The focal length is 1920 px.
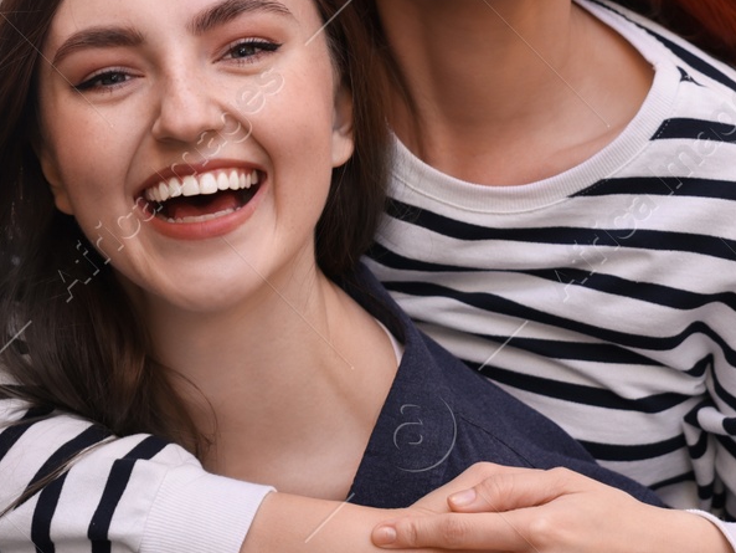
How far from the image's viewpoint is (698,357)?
2.44 meters

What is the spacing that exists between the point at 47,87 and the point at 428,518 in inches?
25.8

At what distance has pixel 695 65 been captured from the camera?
2.59 m

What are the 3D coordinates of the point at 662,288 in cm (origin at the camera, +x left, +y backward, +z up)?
(-36, -240, -1)

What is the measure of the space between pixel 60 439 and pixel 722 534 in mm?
750

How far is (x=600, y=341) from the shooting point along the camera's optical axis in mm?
2459

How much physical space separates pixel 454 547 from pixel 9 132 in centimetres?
74

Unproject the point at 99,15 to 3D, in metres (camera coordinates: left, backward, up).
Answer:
(0.30, -2.15, 0.29)

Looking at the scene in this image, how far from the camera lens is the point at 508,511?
2094 mm

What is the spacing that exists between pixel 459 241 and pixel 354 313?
192 mm

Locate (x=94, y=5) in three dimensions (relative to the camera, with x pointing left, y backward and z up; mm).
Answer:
(309, -2158, 307)

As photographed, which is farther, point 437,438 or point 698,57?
point 698,57

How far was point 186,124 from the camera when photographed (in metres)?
2.07

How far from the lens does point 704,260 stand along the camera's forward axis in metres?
2.36

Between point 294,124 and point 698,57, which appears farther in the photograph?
point 698,57

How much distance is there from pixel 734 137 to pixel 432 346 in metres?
0.45

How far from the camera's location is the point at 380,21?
264cm

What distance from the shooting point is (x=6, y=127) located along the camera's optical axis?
90.7 inches

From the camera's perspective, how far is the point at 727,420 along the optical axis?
2412 mm

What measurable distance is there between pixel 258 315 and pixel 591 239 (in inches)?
17.9
